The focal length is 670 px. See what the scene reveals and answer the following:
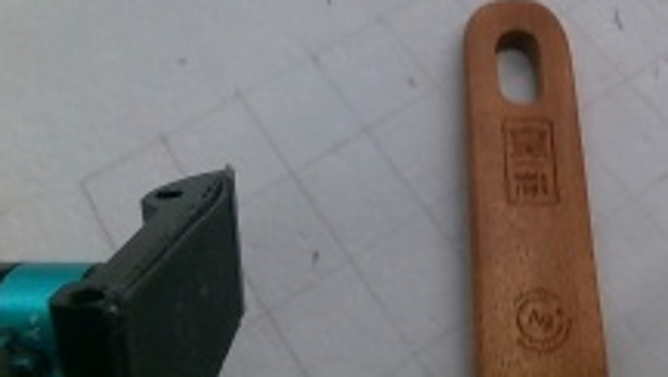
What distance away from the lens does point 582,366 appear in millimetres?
122

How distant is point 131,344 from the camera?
6.9 centimetres

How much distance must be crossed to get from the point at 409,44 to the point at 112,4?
0.245ft

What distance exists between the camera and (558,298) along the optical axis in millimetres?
127

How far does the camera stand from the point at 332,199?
0.15 meters

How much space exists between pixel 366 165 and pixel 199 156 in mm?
37

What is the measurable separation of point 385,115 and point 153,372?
95 millimetres

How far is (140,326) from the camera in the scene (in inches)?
2.79

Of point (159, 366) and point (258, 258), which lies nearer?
point (159, 366)

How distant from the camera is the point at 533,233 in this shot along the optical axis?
13.3 cm

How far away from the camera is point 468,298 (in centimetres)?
13.6

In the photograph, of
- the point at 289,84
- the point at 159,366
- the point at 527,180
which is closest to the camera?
the point at 159,366

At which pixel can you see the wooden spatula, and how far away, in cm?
(536, 322), 12.6 cm

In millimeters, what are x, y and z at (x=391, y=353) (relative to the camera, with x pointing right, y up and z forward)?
(12, -33, 133)

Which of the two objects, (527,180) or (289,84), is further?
(289,84)

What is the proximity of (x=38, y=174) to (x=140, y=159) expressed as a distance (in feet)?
0.07

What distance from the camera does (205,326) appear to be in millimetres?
86

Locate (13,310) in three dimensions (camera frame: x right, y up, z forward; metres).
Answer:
(-0.034, -0.013, 0.076)
